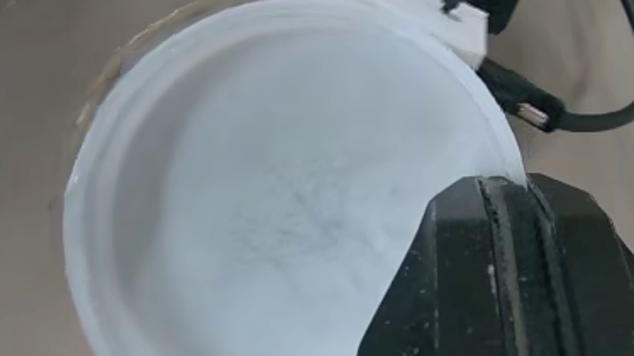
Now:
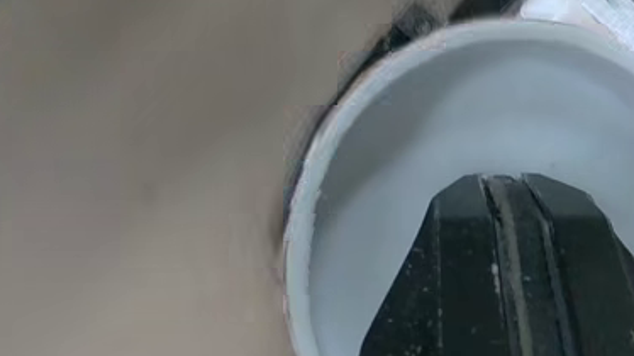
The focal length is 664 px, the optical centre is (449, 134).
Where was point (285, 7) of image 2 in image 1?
hidden
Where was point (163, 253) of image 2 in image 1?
hidden
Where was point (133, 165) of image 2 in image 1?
[48, 212]
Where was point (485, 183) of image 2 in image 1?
on the gripper
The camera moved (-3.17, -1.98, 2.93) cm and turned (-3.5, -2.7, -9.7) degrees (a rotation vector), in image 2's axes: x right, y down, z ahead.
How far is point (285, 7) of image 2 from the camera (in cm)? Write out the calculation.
In image 1: hidden, so can't triangulate
Depth: about 23.0 cm
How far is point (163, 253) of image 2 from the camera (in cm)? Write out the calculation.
In image 1: hidden, so can't triangulate
Depth: about 20.4 cm
